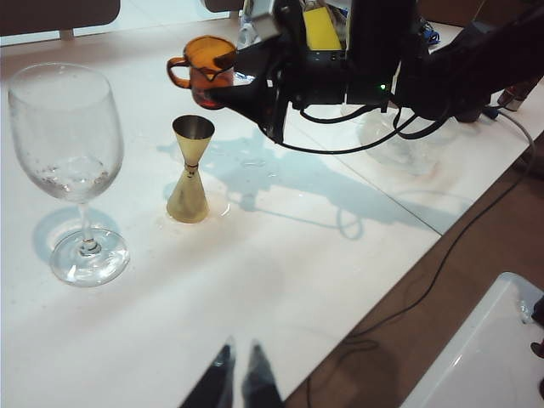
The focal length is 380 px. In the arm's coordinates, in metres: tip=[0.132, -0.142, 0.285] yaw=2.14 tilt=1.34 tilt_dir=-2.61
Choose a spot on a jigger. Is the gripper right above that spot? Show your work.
Jigger: at (191, 174)
Going straight down, the gripper lands: below the image
Error right in the image ≈ -0.064 m
Error up in the image ≈ 0.302 m
Image right, in the arm's axes = (cos(yaw), sin(yaw)) = (cos(2.14), sin(2.14)) = (-0.539, 0.842)
Image up, in the arm's axes = (-sin(yaw), cos(yaw)) = (-0.842, -0.539)
Move = error right · image right + error up · image up = -0.064 · (-0.539, 0.842) + 0.302 · (-0.842, -0.539) = (-0.220, -0.217) m
Target = tip + move = (0.132, -0.142) + (-0.220, -0.217) = (-0.088, -0.359) m
Length of the move = √((-0.220)² + (-0.217)²) = 0.309 m
Lined up (within 0.02 m)? 0.309 ≥ 0.02, so no
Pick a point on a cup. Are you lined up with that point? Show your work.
Cup: at (205, 69)
Going straight down, the gripper lands: below the image
Error right in the image ≈ -0.063 m
Error up in the image ≈ 0.368 m
Image right, in the arm's axes = (cos(yaw), sin(yaw)) = (cos(2.14), sin(2.14)) = (-0.539, 0.842)
Image up, in the arm's axes = (-sin(yaw), cos(yaw)) = (-0.842, -0.539)
Move = error right · image right + error up · image up = -0.063 · (-0.539, 0.842) + 0.368 · (-0.842, -0.539) = (-0.276, -0.251) m
Target = tip + move = (0.132, -0.142) + (-0.276, -0.251) = (-0.144, -0.393) m
Length of the move = √((-0.276)² + (-0.251)²) = 0.373 m
Lined up (within 0.02 m)? 0.373 ≥ 0.02, so no
